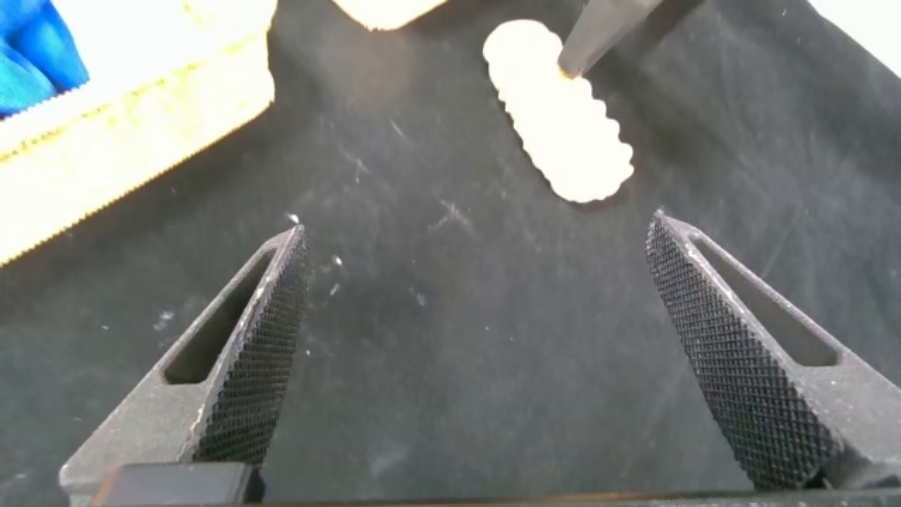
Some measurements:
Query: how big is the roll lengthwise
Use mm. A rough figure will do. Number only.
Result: 149
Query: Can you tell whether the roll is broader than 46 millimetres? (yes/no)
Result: Yes.
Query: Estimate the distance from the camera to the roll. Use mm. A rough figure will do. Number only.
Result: 312
